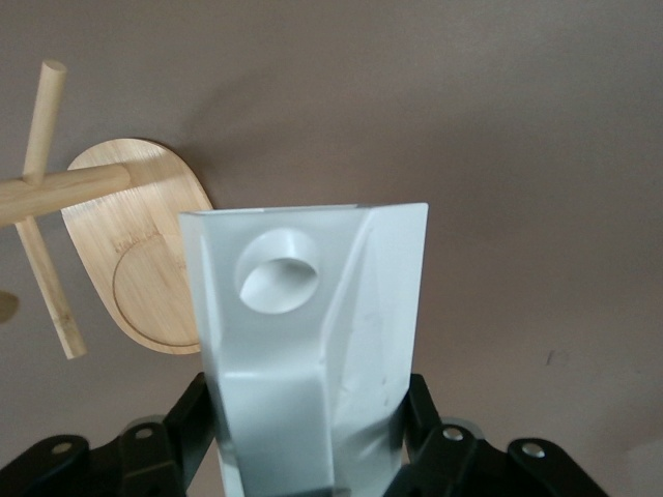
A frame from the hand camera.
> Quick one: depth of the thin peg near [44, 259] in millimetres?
About 232 mm.
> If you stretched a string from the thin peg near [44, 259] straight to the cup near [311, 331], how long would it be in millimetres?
Best guess: 203 mm.
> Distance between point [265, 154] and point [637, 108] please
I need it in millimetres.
My estimate is 368 mm.
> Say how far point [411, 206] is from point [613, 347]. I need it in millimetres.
roughly 479 mm
